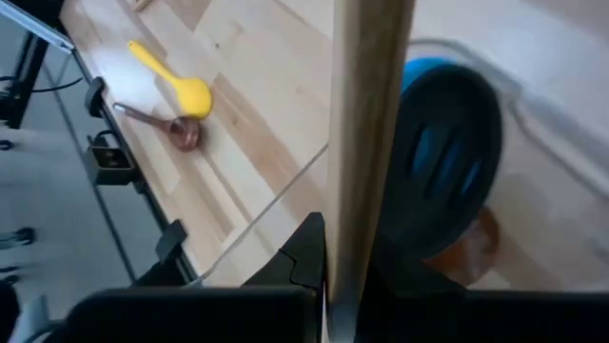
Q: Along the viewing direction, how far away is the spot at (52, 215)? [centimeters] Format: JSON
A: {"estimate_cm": 261.8}
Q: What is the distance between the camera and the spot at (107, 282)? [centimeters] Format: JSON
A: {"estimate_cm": 206.5}
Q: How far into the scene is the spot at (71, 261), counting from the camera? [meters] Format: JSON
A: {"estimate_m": 2.366}
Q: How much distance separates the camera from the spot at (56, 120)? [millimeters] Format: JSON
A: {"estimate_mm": 2678}
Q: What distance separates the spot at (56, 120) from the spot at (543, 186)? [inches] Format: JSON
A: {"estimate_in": 135.2}
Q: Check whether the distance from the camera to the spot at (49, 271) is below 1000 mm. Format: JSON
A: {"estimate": false}
